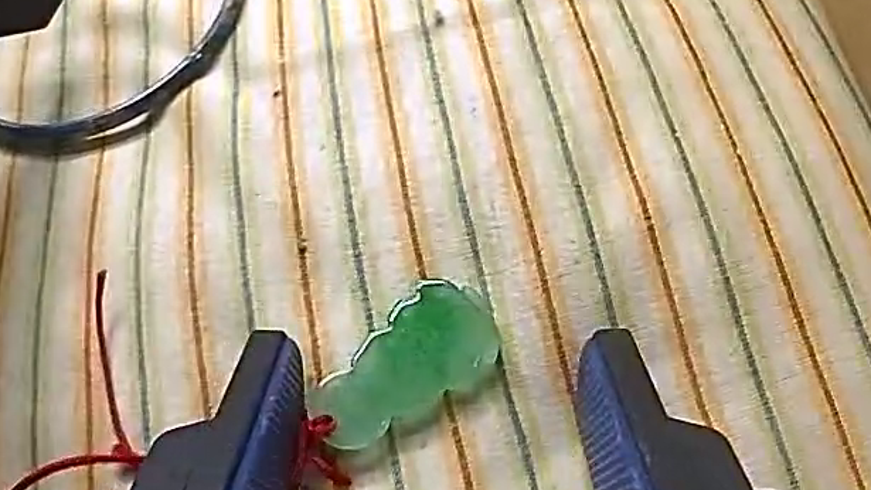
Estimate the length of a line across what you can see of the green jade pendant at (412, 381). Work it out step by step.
Real size ≈ 1.4 cm
Edges: (381, 327), (431, 412)
Size in pixels = √((431 − 381)² + (412 − 327)²) = 99 px
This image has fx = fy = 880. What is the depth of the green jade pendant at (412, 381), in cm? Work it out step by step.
Depth = focal length × real size ÷ size in pixels = 880 × 1.4 ÷ 99 = 12.4 cm
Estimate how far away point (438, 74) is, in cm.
15.6
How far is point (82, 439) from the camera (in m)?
0.120
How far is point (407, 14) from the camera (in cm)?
16.6
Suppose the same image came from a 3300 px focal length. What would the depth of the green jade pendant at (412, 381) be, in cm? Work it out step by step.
Depth = focal length × real size ÷ size in pixels = 3300 × 1.4 ÷ 99 = 46.7 cm
